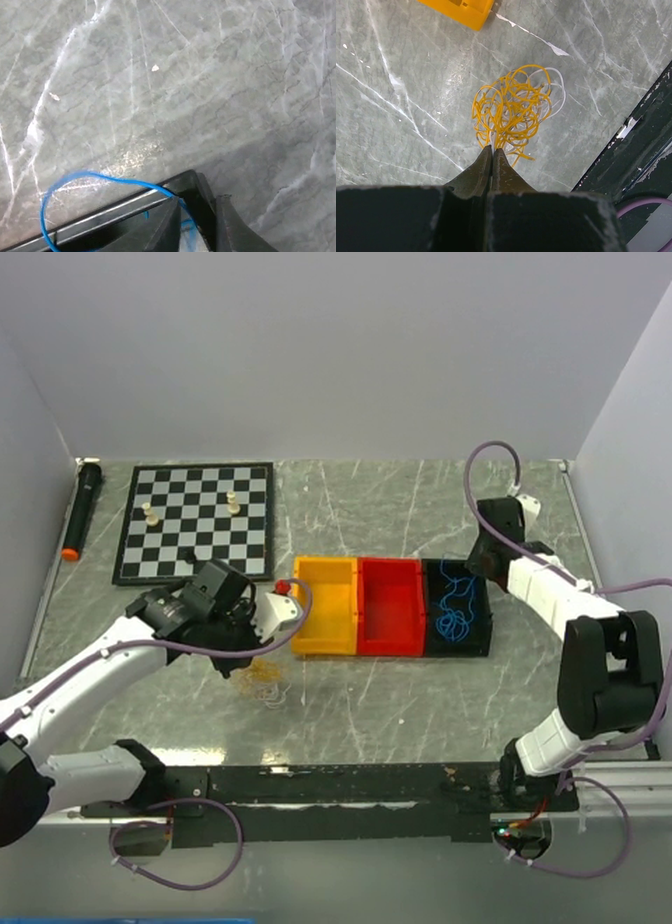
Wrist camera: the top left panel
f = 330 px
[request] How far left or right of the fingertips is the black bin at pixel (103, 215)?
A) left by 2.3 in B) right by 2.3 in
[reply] A)
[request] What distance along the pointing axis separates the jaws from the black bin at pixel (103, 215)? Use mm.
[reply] 20 mm
